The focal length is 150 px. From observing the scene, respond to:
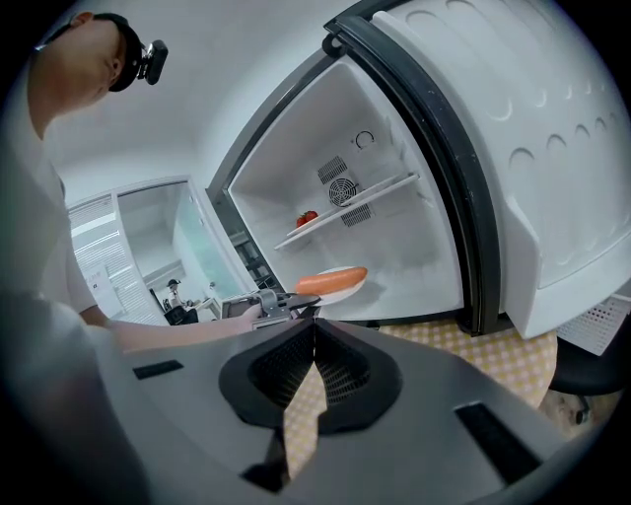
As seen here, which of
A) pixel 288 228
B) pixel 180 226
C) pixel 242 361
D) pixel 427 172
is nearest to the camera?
pixel 242 361

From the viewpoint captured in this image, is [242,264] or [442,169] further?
[242,264]

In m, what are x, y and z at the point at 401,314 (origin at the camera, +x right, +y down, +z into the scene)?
(0.154, 0.116, 0.238)

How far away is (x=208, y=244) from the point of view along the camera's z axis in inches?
60.97

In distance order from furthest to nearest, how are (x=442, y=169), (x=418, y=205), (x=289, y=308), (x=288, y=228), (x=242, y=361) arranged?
(x=288, y=228) > (x=418, y=205) > (x=289, y=308) > (x=442, y=169) > (x=242, y=361)

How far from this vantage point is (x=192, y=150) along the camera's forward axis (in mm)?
1425

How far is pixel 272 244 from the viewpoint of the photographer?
0.376 m

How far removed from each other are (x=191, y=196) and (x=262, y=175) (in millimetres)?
1801

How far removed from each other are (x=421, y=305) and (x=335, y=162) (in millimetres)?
385

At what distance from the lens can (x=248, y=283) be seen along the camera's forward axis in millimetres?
1657

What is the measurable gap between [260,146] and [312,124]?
0.106 metres

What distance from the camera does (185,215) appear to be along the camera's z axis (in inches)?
58.74

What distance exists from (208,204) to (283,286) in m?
1.801

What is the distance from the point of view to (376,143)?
0.296 m

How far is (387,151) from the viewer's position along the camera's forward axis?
291mm

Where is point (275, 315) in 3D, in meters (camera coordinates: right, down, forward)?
(-0.063, 0.099, 0.213)

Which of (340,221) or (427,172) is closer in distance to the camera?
(427,172)

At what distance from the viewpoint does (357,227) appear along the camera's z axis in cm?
41.2

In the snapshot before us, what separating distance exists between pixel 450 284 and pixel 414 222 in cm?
17.8

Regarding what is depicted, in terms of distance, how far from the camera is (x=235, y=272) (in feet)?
5.170

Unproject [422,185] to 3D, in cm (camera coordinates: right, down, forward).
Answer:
(14.5, -8.9, 17.1)

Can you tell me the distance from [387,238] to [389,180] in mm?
192

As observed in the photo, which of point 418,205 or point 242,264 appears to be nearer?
point 418,205
